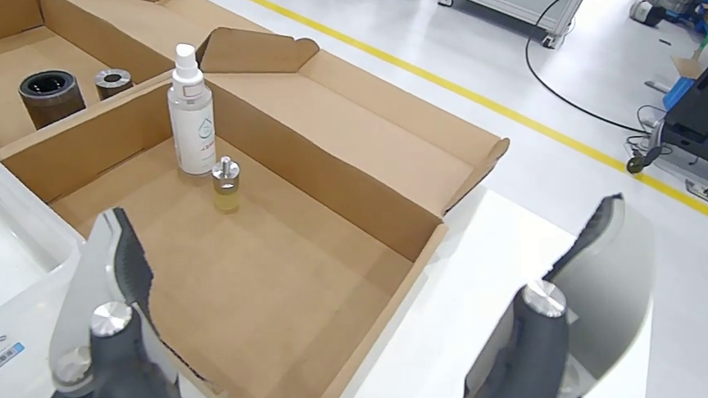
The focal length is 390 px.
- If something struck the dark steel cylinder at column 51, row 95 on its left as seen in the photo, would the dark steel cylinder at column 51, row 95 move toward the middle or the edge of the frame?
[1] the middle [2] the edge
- 1
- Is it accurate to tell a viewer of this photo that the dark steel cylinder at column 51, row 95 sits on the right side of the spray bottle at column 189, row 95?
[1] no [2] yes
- 1
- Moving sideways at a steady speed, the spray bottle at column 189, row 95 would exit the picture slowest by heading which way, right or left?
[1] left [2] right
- 2
